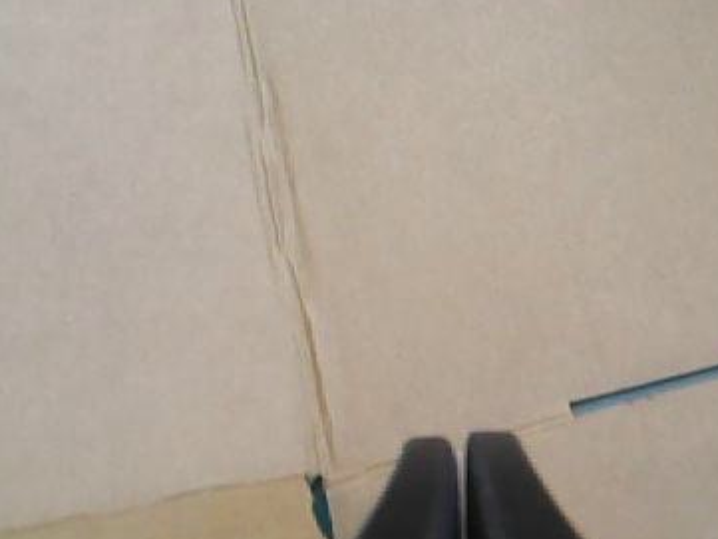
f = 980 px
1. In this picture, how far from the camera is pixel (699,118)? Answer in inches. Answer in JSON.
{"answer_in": 10.1}
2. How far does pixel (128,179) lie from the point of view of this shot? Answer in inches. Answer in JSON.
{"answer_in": 10.5}
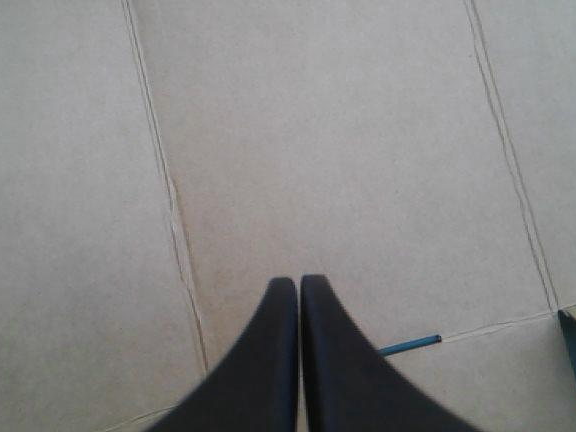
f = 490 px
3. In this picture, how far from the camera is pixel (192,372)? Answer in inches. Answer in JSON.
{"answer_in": 10.0}
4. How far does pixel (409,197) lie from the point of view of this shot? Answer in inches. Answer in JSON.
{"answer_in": 10.2}
